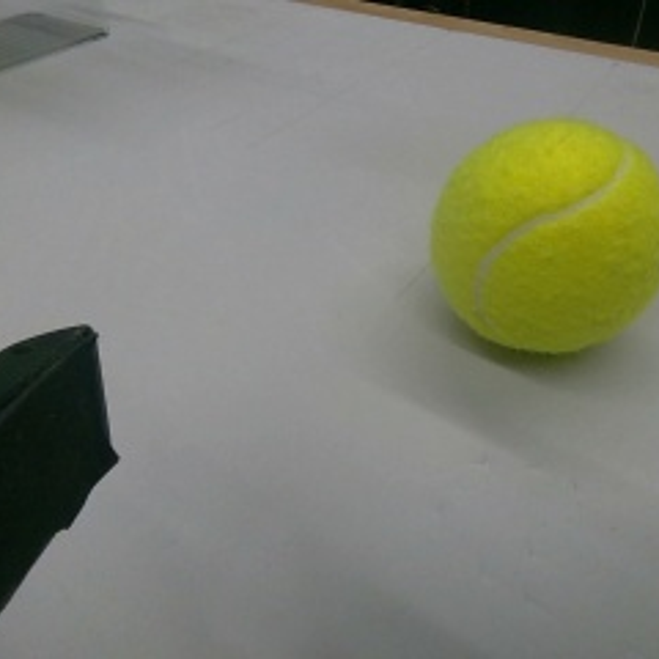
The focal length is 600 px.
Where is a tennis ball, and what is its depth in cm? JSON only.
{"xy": [553, 212], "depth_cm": 14.2}
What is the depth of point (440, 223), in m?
0.165
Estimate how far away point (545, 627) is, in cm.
12.6
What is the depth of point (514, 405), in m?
0.171
